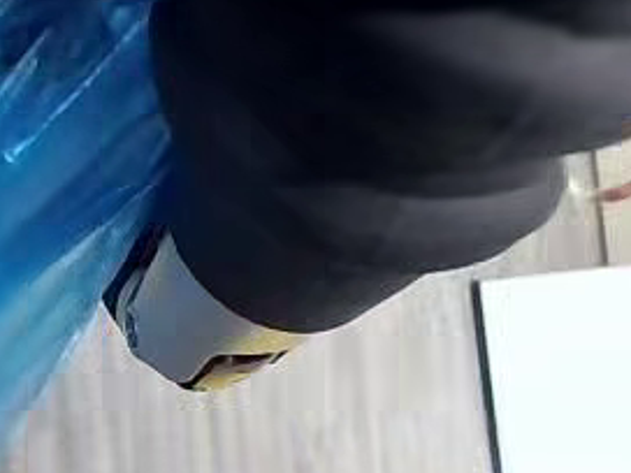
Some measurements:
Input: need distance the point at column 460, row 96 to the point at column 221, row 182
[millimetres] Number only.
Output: 31
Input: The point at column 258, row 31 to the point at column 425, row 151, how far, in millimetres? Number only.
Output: 21
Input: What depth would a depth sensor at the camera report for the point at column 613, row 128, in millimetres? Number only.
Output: 79
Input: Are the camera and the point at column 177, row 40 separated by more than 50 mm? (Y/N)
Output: Y
